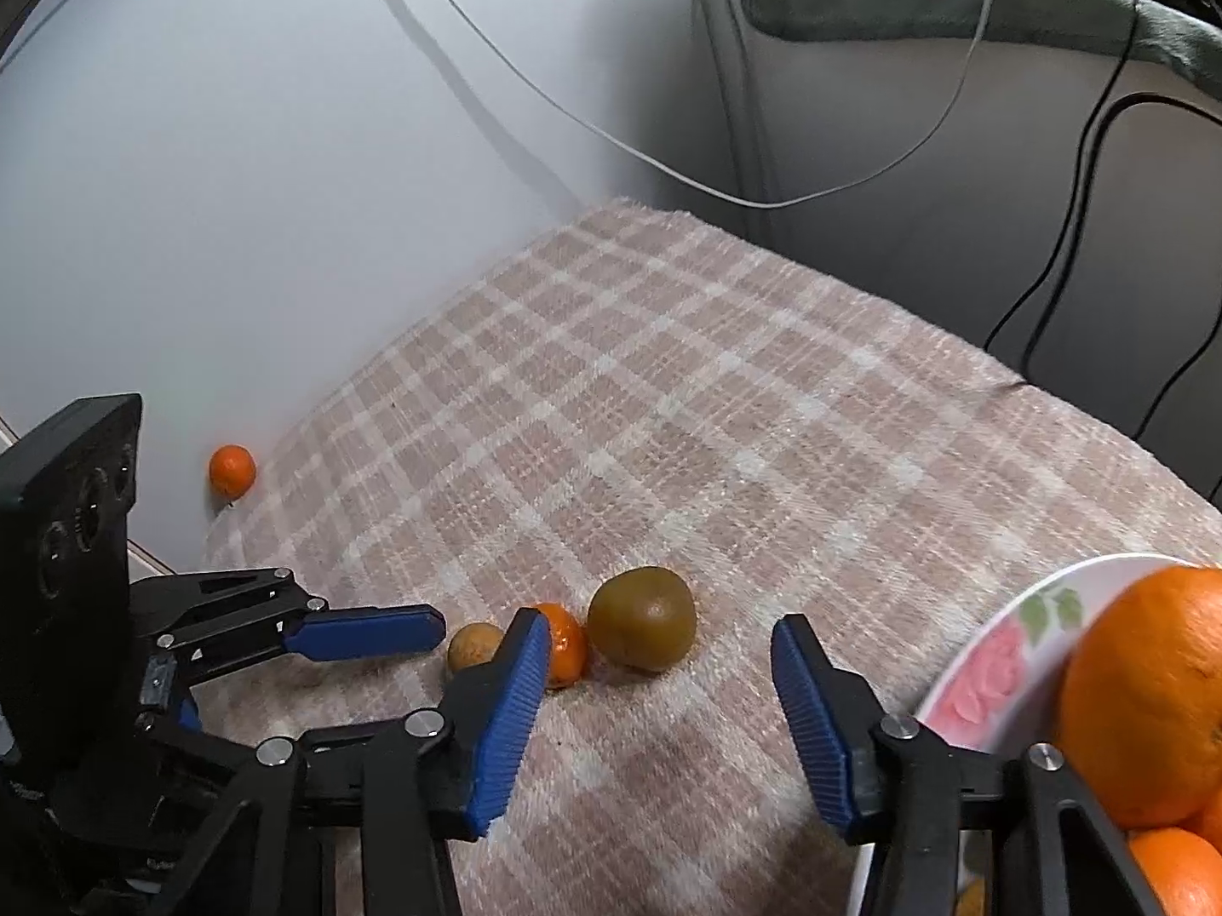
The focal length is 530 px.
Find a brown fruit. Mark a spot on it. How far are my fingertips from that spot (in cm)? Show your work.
Where the fingertips would meet: pixel (661, 636), depth: about 12.9 cm
Brown fruit: pixel (644, 623), depth: about 14.9 cm
Forward = object depth - fingertip depth = 14.9 - 12.9 = 2.0 cm
Right of the fingertips: about -0.5 cm
Down from the fingertips: about 0.2 cm
Straight-line distance = sqrt(forward^2 + right^2 + down^2) = sqrt(2.0^2 + (-0.5)^2 + 0.2^2) = 2.1 cm
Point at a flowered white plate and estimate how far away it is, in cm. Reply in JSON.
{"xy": [994, 700], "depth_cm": 11.2}
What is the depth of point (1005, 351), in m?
0.325
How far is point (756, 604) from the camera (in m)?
0.170
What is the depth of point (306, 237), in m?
0.248
